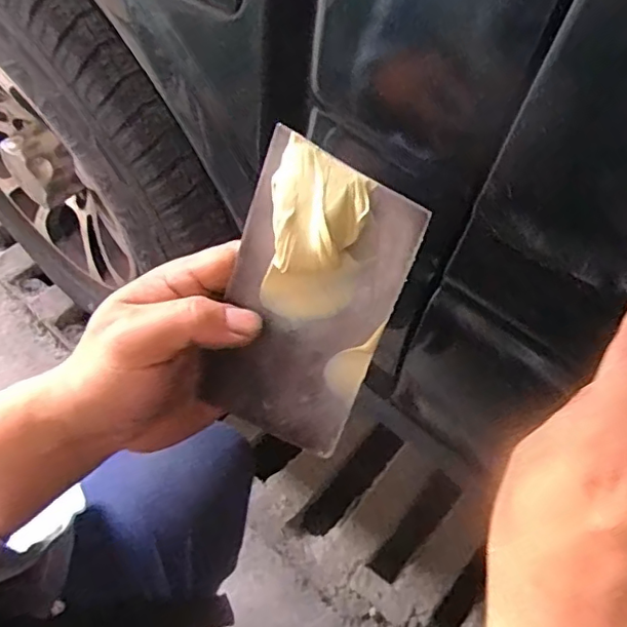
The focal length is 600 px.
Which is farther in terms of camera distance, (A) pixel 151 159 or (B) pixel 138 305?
(A) pixel 151 159

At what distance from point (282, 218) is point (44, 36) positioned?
1.305 ft

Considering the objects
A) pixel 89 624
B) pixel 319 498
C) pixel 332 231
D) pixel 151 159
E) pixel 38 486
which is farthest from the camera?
pixel 319 498

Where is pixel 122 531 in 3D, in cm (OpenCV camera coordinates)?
(-17.2, 19.6, 54.5)

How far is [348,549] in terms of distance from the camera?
94.7 cm

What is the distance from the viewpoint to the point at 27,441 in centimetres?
29.3

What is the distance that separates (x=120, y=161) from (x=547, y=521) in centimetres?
49.4

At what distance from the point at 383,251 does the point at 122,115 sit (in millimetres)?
383

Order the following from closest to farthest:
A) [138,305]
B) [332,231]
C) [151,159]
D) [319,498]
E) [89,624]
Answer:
[332,231], [138,305], [89,624], [151,159], [319,498]

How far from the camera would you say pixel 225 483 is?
628 mm

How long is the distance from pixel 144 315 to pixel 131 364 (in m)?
0.02

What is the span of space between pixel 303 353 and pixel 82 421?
0.11m

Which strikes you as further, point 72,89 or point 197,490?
point 197,490

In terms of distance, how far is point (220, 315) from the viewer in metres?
0.26

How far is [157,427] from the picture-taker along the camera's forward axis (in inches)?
11.61

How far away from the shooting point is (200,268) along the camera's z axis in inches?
10.81

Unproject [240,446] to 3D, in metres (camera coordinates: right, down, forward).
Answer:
(-0.081, 0.147, 0.667)

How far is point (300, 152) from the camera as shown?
250mm

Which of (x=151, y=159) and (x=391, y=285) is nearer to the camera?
(x=391, y=285)

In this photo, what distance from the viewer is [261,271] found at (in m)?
0.27

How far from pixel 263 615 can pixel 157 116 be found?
26.80 inches

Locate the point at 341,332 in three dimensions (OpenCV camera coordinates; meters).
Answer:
(0.012, 0.009, 0.270)

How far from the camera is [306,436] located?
290 mm
